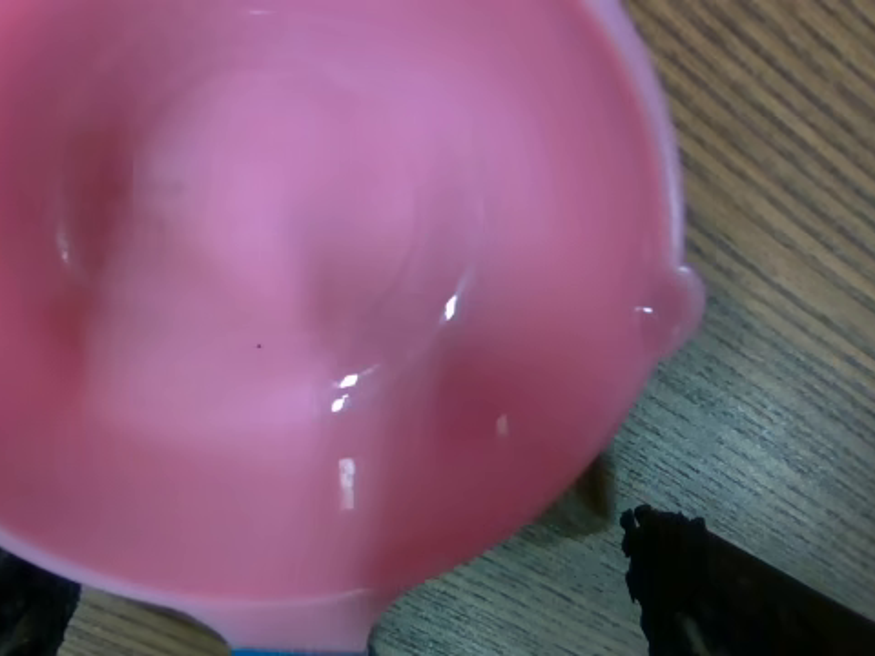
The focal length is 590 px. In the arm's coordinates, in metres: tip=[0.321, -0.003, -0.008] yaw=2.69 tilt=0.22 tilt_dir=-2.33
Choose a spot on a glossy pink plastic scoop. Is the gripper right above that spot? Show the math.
Glossy pink plastic scoop: at (239, 274)
Spot straight below the gripper: (361, 538)
Offset right in the image ≈ -0.017 m
Offset up in the image ≈ 0.043 m
Image right, in the arm's axes = (cos(yaw), sin(yaw)) = (cos(2.69), sin(2.69)) = (-0.900, 0.436)
Image up, in the arm's axes = (-sin(yaw), cos(yaw)) = (-0.436, -0.900)
Move = offset right · image right + offset up · image up = -0.017 · (-0.900, 0.436) + 0.043 · (-0.436, -0.900) = (-0.003, -0.046) m
Target = tip + move = (0.321, -0.003) + (-0.003, -0.046) = (0.318, -0.049) m
Length of the move = √((-0.003)² + (-0.046)²) = 0.046 m
Lined up (within 0.02 m)? 0.046 ≥ 0.02, so no
